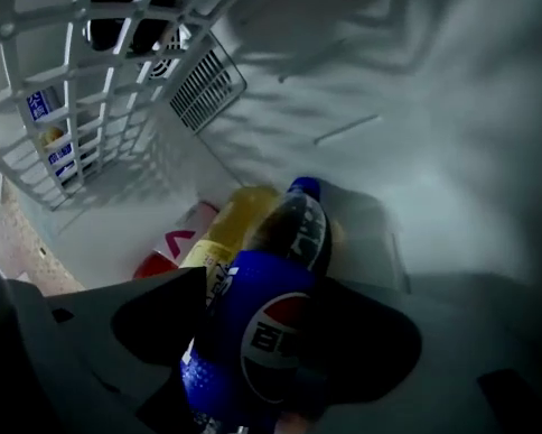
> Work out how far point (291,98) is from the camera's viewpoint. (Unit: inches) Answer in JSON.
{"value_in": 5}
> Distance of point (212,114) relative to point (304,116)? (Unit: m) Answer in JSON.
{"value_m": 0.10}
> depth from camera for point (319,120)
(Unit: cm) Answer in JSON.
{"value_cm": 12}
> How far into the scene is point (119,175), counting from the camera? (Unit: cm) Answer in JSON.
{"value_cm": 21}
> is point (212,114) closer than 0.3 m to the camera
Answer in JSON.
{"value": true}
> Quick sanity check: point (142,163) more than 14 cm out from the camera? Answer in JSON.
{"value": true}
